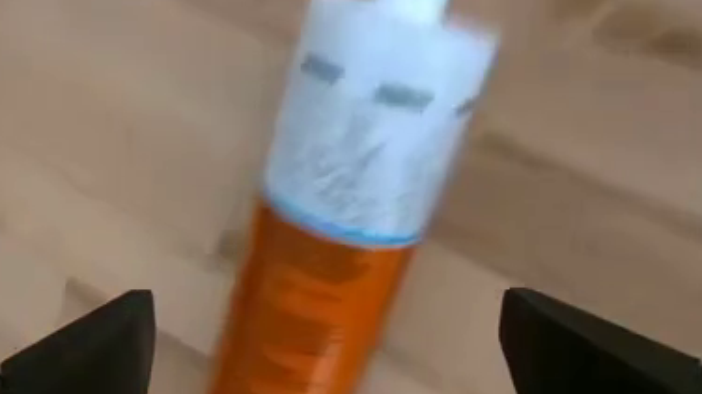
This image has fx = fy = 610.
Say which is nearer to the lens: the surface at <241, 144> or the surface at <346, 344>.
the surface at <346, 344>

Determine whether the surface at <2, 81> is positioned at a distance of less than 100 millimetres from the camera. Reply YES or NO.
NO

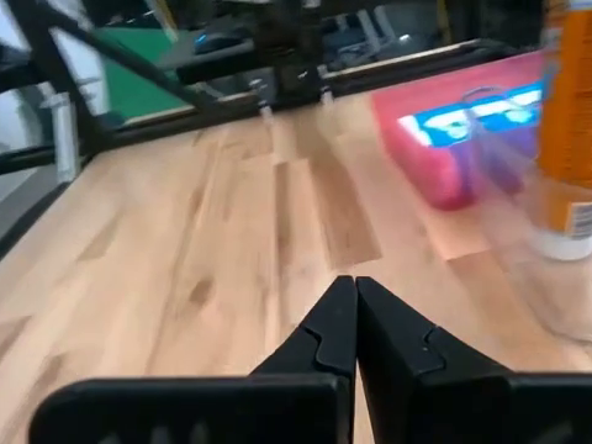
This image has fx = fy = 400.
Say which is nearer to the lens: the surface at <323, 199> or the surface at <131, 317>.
the surface at <131, 317>

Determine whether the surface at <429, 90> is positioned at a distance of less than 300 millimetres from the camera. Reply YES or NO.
NO

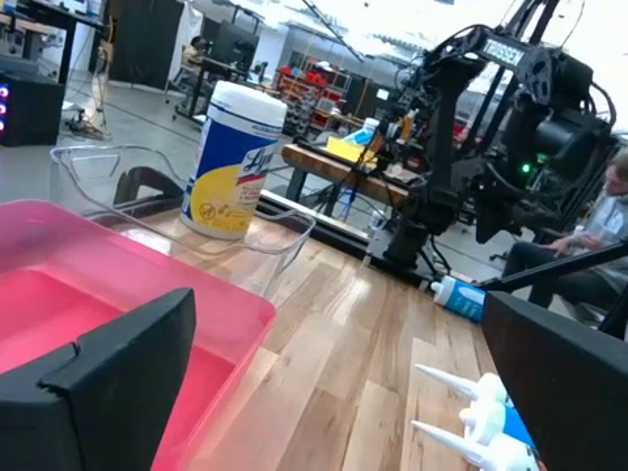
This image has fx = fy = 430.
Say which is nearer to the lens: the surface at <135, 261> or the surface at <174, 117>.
the surface at <135, 261>

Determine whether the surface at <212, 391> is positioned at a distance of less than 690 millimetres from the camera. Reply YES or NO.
YES

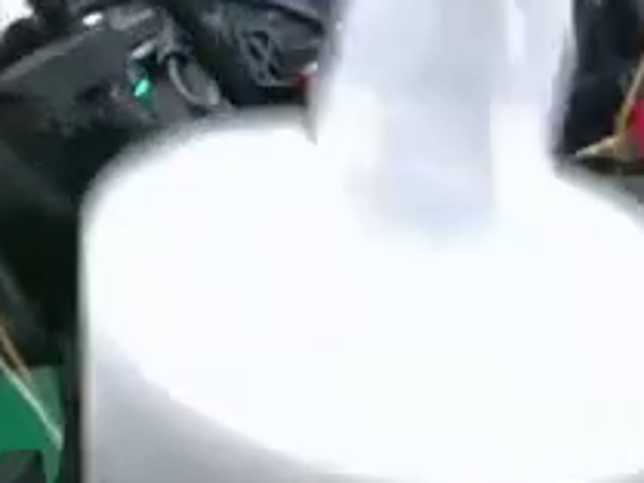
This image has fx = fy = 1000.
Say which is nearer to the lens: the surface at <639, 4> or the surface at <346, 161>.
the surface at <346, 161>

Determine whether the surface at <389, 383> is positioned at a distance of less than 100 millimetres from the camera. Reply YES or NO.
YES

